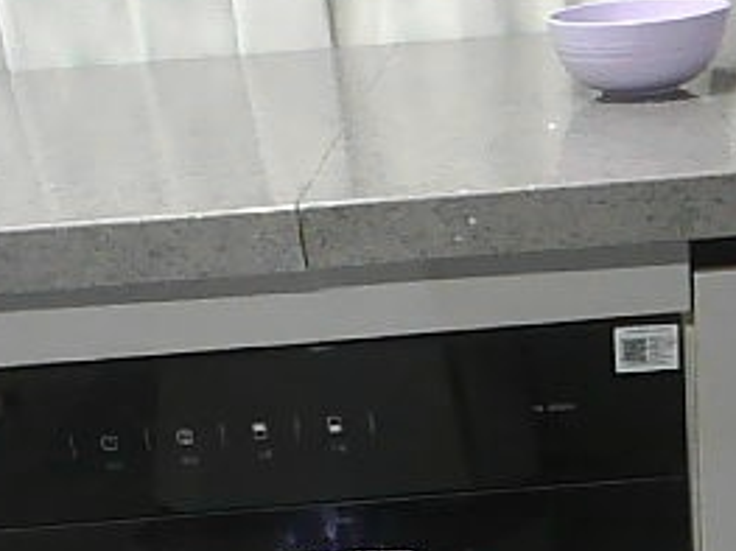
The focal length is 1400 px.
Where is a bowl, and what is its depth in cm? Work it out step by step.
Position in the image: (633, 46)
Edge pixels: (559, 50), (721, 43)
Span in the image = sqrt((721 - 559)^2 + (50 - 43)^2) = 162 px
Real span ≈ 11.5 cm
Distance = focal length * real span / span in the image = 1400 * 11.5 / 162 = 99.4 cm
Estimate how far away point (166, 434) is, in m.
0.889
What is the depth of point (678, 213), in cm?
81.4
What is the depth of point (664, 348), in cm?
86.8
